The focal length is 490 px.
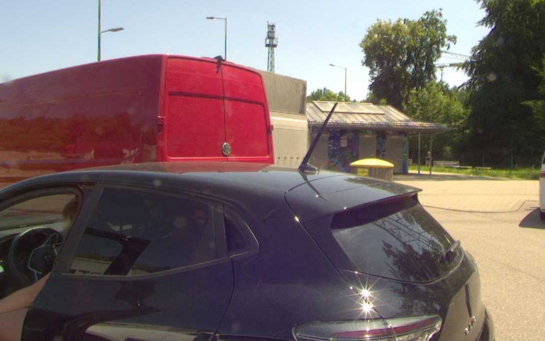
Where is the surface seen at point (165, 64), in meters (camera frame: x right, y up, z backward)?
(-1.09, 1.04, -5.05)

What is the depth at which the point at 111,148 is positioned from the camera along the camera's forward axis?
5.41m

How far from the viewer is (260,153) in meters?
6.05

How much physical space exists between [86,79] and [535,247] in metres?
7.05

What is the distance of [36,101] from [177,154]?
2.67 metres

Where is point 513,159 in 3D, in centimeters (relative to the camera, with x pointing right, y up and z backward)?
(2501, 113, -4920)

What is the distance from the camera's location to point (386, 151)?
29.7m

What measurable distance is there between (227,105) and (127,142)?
116 cm

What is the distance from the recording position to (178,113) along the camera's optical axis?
512cm

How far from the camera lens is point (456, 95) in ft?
214

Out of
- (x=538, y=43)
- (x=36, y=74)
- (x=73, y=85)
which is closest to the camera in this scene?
(x=73, y=85)

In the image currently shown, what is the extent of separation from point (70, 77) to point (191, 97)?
181 cm

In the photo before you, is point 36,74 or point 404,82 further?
point 404,82

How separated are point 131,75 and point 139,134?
658 mm

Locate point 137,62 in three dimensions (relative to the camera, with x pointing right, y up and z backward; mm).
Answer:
(-1419, 1099, -5257)

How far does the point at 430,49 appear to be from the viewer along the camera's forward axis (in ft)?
201

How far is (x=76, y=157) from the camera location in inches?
229

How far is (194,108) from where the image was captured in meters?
5.28

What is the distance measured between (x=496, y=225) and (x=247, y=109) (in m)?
6.89

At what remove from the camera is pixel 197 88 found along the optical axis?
17.4 ft

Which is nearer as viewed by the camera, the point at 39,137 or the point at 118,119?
the point at 118,119

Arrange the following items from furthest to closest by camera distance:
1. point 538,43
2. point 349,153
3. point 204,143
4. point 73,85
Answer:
point 538,43
point 349,153
point 73,85
point 204,143

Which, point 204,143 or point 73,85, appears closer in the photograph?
point 204,143
